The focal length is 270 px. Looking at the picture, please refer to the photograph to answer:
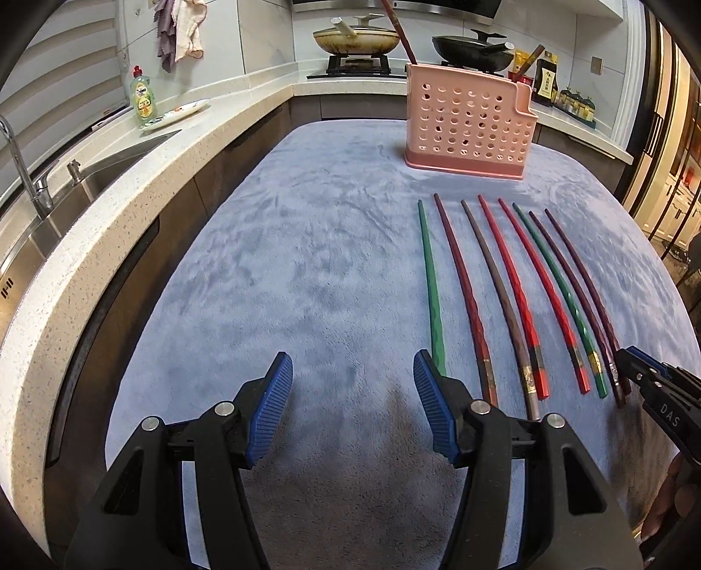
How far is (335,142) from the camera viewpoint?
15.95 inches

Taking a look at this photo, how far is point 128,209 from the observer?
0.193 m

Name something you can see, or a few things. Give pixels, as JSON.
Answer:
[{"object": "speckled worktop", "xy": [88, 246]}]

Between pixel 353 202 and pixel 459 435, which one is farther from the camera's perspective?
pixel 353 202

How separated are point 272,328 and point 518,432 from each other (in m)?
0.162

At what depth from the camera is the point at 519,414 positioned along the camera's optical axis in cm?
13.2

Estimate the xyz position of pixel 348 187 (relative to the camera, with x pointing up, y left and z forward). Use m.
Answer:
(0.114, 0.003, 0.302)

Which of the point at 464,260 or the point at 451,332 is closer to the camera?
the point at 451,332

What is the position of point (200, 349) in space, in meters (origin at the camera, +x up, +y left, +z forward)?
(-0.048, 0.111, 0.172)

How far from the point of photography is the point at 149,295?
0.254m

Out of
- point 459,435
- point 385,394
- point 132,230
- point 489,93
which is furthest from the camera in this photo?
point 489,93

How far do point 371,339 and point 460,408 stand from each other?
0.102 metres

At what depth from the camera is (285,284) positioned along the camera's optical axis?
0.209 metres

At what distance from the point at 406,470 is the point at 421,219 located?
21.8 centimetres

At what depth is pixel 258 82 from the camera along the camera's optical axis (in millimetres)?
645

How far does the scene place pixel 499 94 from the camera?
0.232 metres

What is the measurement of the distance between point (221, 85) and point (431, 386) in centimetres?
91.5

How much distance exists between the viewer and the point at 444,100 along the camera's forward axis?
25.7 centimetres
